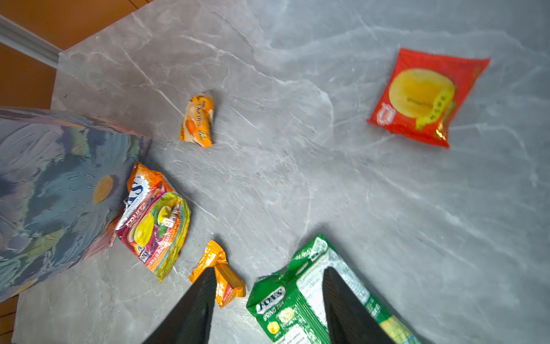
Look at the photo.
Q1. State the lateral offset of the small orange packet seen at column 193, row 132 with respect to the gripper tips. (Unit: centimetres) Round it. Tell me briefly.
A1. 12 cm to the left.

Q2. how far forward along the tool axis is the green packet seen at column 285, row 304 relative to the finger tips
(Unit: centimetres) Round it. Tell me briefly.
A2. Around 7 cm forward.

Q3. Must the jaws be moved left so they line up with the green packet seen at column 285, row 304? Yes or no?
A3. no

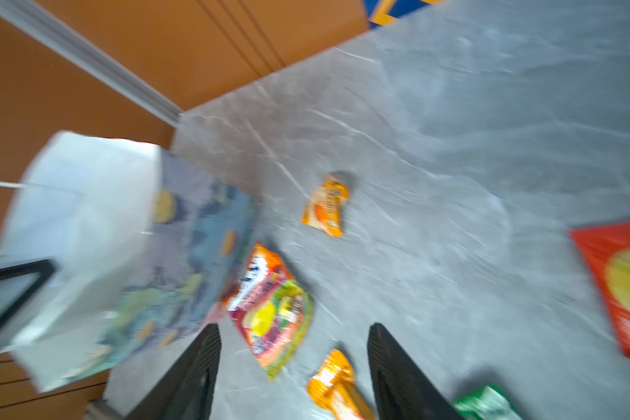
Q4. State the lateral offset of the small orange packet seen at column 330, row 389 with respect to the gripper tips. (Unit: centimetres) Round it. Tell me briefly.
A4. 4 cm to the right.

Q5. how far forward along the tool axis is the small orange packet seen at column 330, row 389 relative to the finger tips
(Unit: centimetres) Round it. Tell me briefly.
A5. Around 11 cm forward.

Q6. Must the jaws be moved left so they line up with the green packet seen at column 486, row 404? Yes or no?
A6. no

